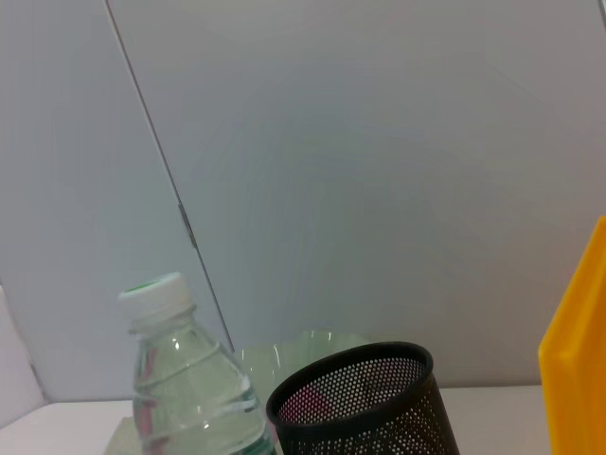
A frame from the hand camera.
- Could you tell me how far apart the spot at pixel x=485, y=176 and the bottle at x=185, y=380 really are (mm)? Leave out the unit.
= 255
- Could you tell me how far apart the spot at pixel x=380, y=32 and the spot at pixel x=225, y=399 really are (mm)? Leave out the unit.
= 282
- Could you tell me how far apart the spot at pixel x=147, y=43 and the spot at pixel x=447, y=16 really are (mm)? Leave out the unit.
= 286
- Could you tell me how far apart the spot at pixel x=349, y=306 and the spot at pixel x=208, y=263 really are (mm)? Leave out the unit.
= 160
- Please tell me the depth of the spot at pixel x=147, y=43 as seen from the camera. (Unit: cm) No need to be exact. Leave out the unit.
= 54
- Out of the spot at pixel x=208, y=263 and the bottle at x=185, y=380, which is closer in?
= bottle at x=185, y=380
